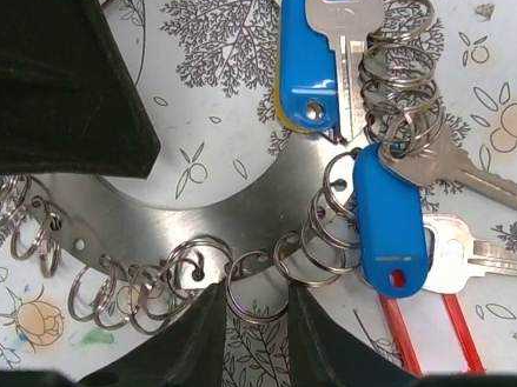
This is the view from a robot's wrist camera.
**How far are the tips of the gripper jaws from the blue tag at pixel (390, 212)?
[A] 25 millimetres
[B] 49 millimetres**
B

